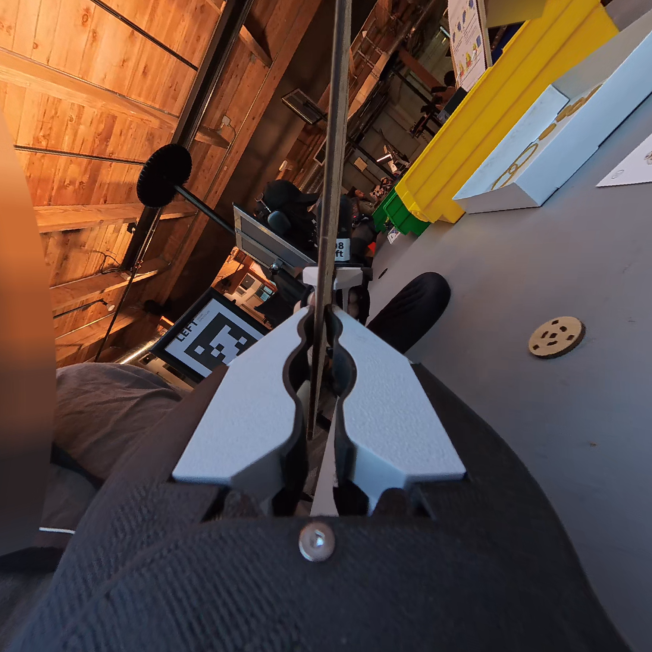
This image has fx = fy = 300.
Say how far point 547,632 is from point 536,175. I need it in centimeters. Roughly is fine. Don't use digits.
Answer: thirty-two centimetres
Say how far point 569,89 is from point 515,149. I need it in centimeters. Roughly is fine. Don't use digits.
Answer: seven centimetres
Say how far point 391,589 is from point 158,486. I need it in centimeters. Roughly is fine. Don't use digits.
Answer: five centimetres
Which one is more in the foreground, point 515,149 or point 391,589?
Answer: point 391,589
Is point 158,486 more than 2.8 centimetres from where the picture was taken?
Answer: yes
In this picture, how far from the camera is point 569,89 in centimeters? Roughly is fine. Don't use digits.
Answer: thirty-eight centimetres
